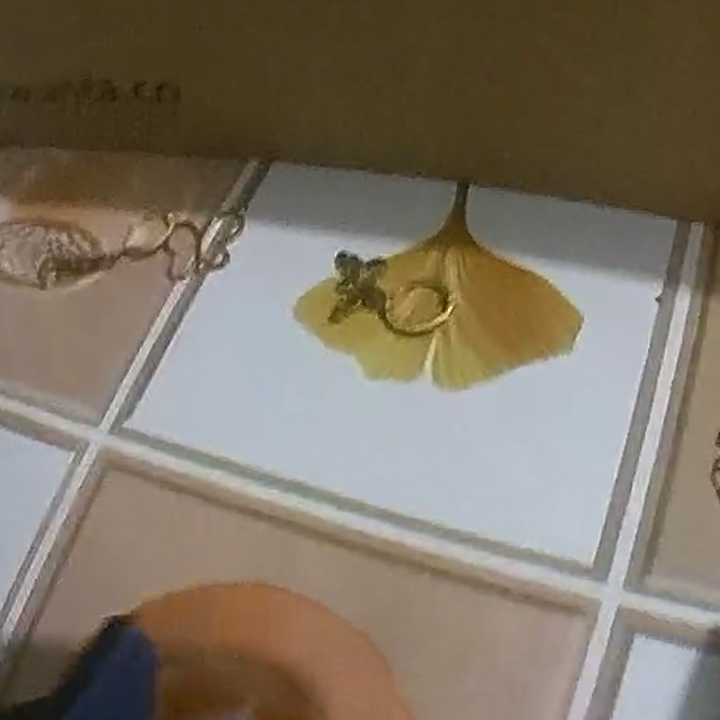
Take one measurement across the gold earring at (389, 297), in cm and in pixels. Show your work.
Actual size: about 2.4 cm
Edge pixels: (335, 285), (453, 311)
Apparent size = sqrt((453 - 335)^2 + (311 - 285)^2) = 121 px
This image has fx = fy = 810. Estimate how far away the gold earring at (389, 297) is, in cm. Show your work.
Depth = focal length * actual size / apparent size = 810 * 2.4 / 121 = 16.1 cm
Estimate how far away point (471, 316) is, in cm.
14.8
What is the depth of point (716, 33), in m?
0.110
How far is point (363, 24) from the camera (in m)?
0.128
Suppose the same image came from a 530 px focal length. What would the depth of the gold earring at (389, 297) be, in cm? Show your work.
Depth = focal length * actual size / apparent size = 530 * 2.4 / 121 = 10.5 cm
